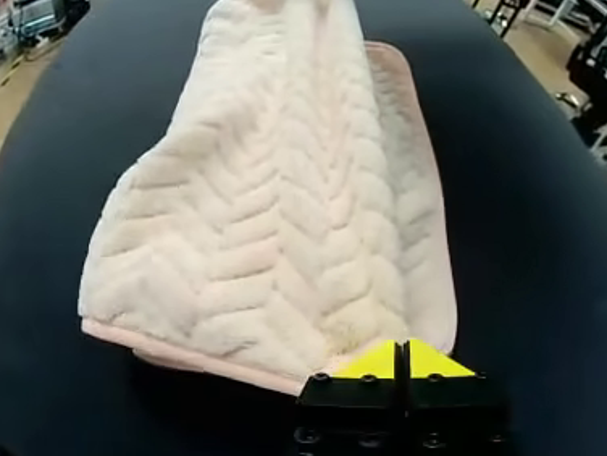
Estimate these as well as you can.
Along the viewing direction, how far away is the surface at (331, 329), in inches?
From the lens, the surface at (331, 329) is about 5.6 in away.
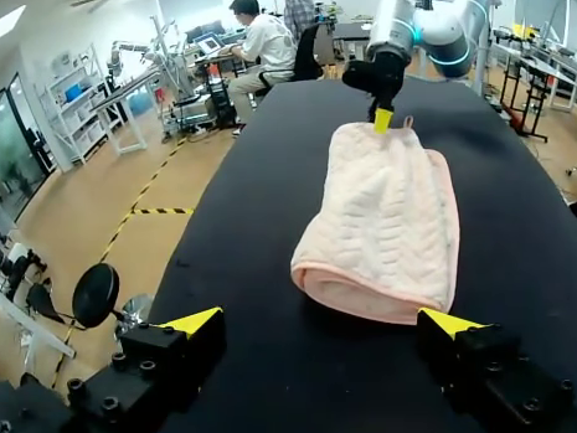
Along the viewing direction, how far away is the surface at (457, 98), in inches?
From the lens, the surface at (457, 98) is about 23.5 in away.
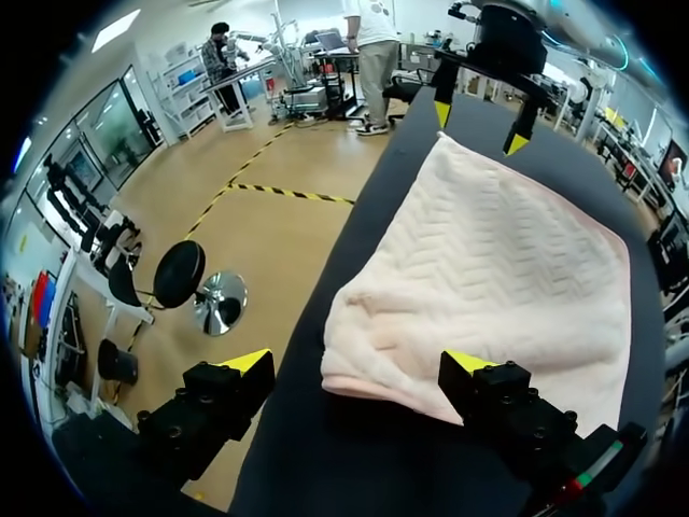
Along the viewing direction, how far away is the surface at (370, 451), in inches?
From the lens, the surface at (370, 451) is about 5.3 in away.
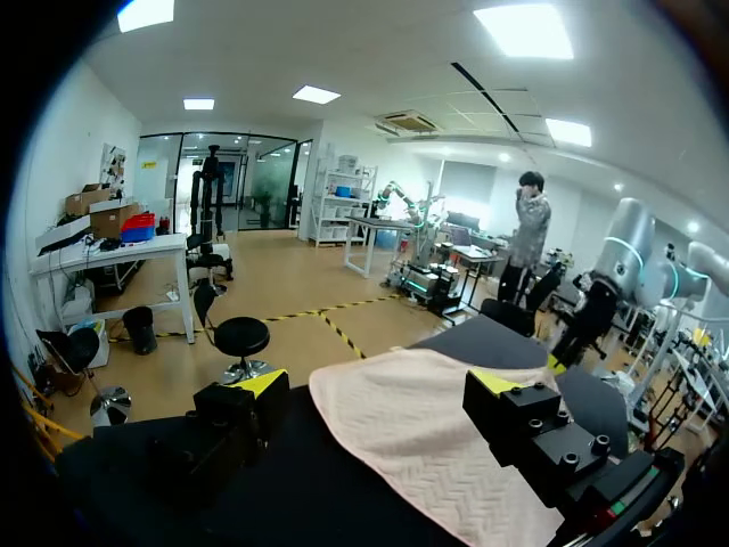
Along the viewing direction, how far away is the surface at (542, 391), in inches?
From the lens, the surface at (542, 391) is about 2.5 in away.
